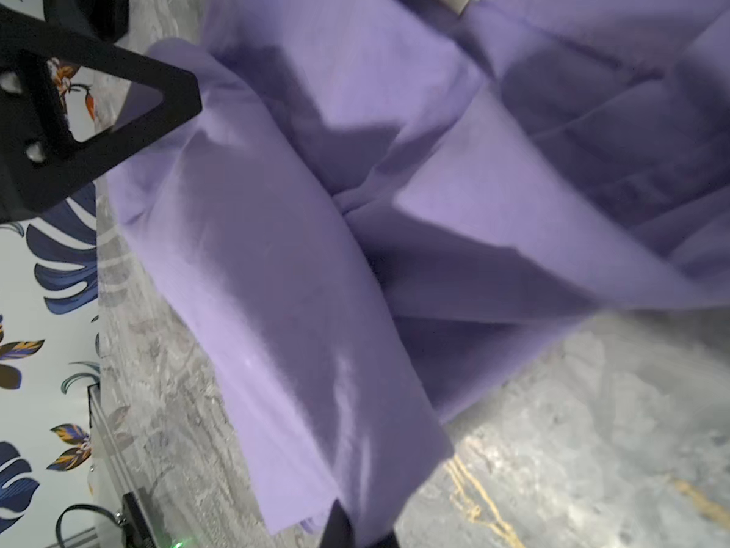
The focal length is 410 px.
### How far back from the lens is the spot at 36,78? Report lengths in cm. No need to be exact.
15cm

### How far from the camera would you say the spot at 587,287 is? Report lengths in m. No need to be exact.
0.11m

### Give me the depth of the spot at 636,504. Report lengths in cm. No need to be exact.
11cm

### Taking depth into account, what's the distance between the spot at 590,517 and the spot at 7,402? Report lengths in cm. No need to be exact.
74cm

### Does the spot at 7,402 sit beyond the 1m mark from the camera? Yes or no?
no

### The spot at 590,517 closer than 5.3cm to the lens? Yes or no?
no

